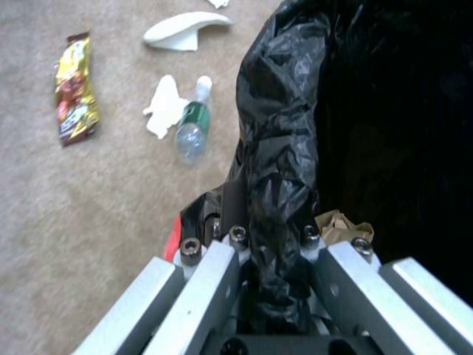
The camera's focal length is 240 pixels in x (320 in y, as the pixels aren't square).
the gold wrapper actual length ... 19cm
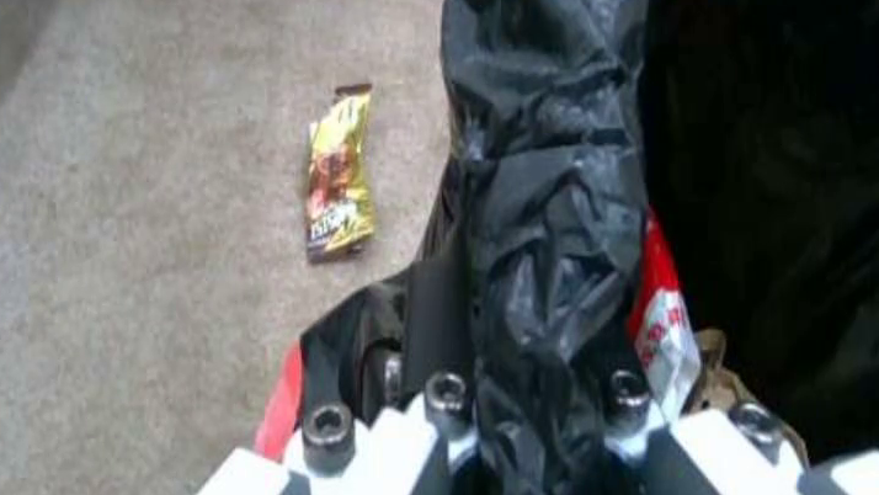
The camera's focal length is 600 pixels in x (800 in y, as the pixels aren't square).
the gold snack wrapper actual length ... 18cm
